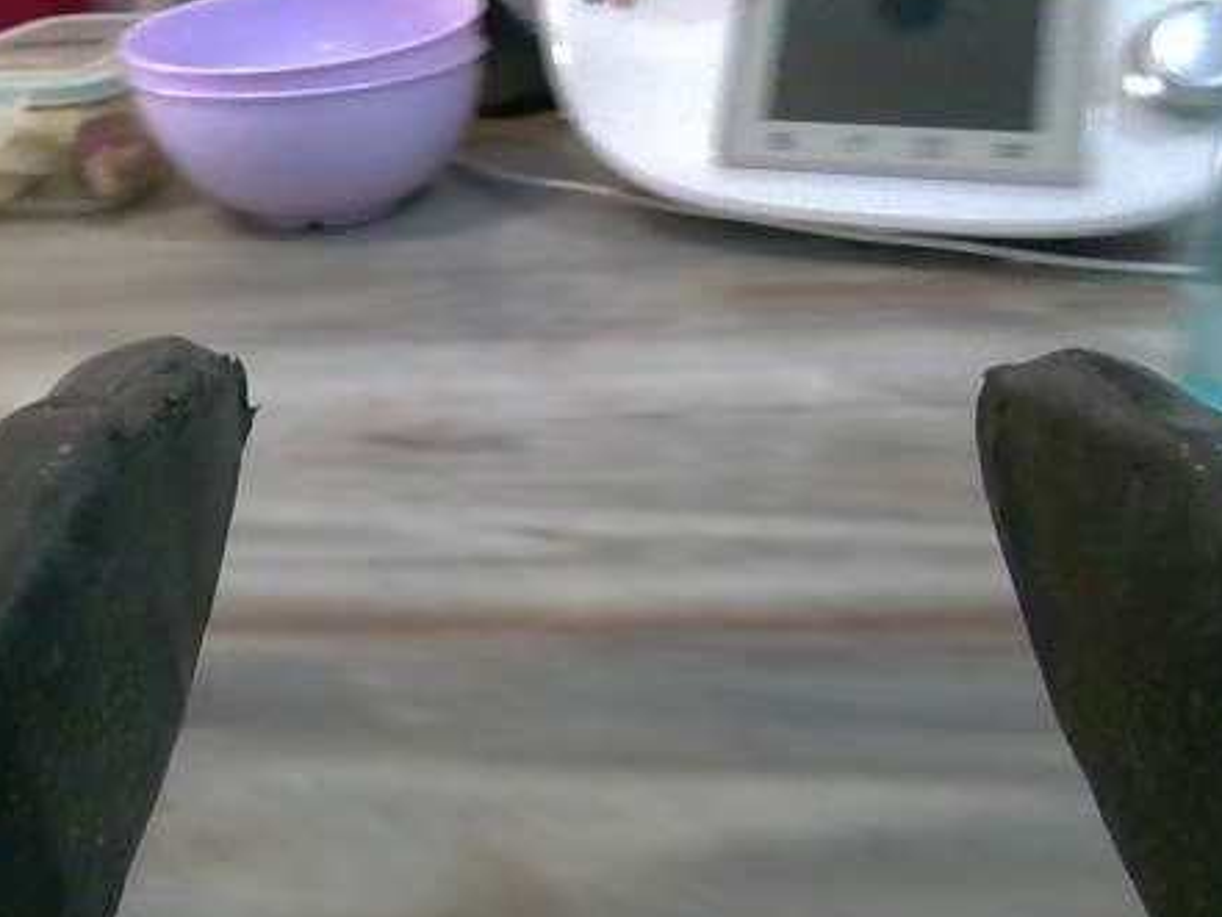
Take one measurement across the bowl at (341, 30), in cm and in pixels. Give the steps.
Real size ≈ 14.0 cm
Edge pixels: (120, 53), (481, 17)
Apparent size = √((481 − 120)² + (53 − 17)²) = 363 px
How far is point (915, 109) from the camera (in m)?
0.382
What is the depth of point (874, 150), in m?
0.383
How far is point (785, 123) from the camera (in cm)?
39.5
